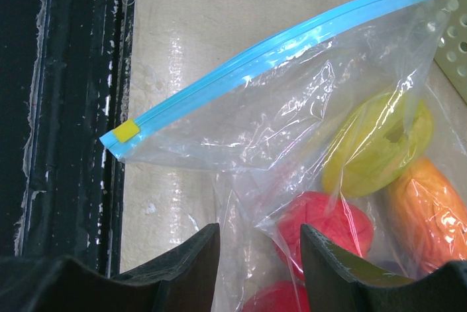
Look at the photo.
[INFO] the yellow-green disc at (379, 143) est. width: 0.075 meters.
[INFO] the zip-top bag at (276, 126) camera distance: 0.248 meters.
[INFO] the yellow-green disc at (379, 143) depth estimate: 0.194 meters.
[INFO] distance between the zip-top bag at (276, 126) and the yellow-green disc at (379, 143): 0.088 meters.
